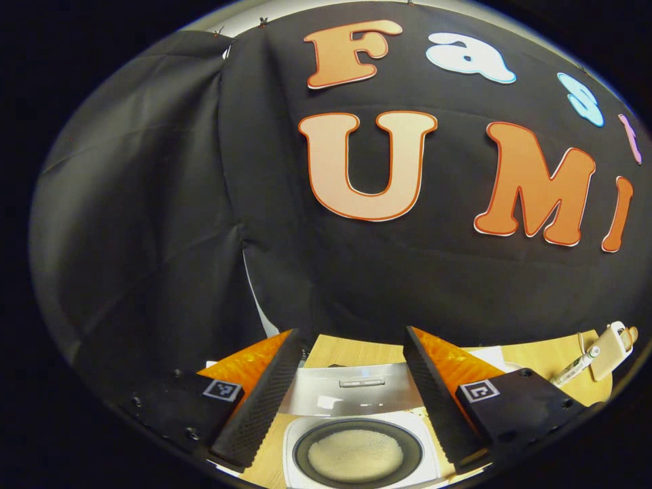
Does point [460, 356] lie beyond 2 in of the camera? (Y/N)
Y.
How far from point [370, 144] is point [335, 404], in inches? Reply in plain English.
As the crow flies, point [335, 404] to point [370, 144] is 20.4 in.
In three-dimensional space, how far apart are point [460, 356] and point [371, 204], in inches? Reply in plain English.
The straight-line distance between point [460, 356] and point [371, 204] is 17.7 in.
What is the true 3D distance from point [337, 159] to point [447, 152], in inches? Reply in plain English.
A straight line from point [337, 159] to point [447, 152] would be 10.2 in long.
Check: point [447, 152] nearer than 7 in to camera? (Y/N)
N.
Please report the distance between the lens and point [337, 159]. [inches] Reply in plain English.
From the lens, point [337, 159] is about 19.4 in away.
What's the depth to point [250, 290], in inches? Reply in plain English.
Point [250, 290] lies at roughly 31.3 in from the camera.
